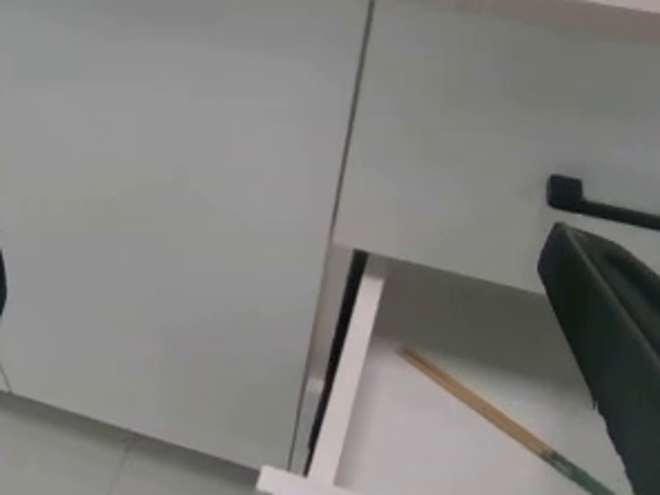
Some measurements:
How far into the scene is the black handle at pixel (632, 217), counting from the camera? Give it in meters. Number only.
0.483

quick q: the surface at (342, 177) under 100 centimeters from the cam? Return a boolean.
True

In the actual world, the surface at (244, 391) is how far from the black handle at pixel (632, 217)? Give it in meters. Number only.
0.422

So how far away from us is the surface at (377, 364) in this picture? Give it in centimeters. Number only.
71.9

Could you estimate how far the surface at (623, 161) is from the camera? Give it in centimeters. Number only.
47.1

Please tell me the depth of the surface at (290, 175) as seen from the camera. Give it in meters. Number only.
0.530

